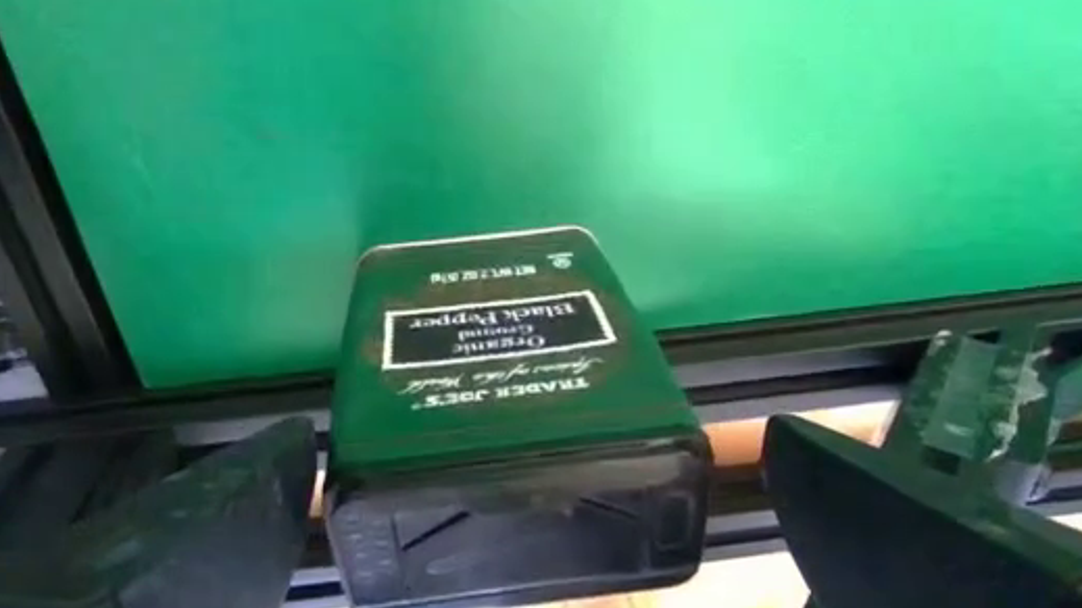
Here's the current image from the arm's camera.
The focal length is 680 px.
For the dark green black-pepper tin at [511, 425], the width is 2.2 in.
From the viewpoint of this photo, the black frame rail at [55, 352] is 6.8 in away.
